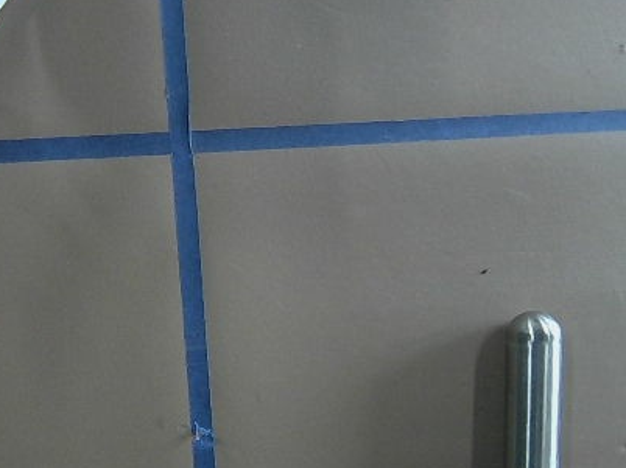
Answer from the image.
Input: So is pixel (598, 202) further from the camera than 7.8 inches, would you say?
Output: Yes
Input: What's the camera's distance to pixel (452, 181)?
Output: 13.3 inches
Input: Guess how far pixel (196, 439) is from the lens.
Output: 12.9 inches
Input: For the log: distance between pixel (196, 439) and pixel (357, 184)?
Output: 5.4 inches
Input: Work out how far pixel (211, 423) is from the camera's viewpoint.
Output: 12.9 inches
